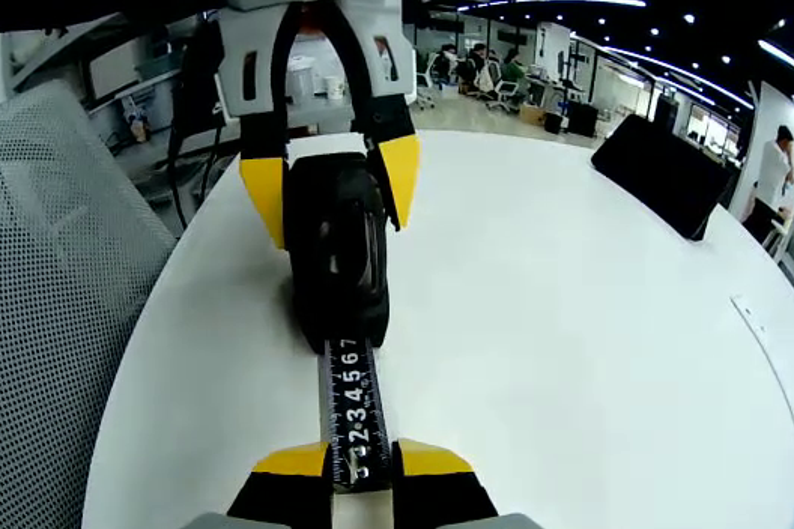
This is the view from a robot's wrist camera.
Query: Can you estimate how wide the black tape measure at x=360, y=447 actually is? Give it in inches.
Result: Around 0.9 inches, I'd say.
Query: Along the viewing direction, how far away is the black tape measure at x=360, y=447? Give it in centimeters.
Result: That's 11.3 centimeters.
